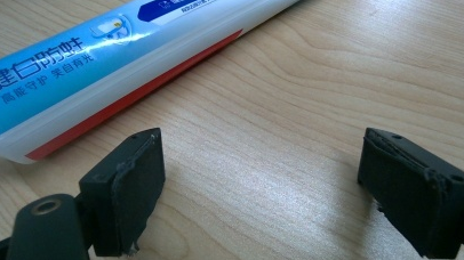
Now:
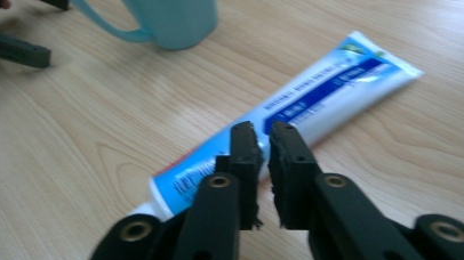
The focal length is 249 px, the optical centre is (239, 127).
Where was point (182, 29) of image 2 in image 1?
out of view
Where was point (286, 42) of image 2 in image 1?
out of view
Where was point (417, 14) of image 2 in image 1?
out of view
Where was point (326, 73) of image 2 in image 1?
out of view
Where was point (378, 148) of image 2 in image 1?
[292, 54]
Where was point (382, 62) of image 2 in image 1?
out of view
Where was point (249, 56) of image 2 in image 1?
out of view
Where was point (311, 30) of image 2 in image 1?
out of view
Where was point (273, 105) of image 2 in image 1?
out of view
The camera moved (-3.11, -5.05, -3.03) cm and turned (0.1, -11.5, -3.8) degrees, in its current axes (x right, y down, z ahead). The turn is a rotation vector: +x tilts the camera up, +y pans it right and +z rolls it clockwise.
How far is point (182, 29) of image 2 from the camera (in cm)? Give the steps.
Match in image 1: out of view, so can't triangulate
Estimated depth ≈ 21.0 cm
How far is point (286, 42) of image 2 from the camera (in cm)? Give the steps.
Match in image 1: out of view, so can't triangulate
Estimated depth ≈ 21.5 cm
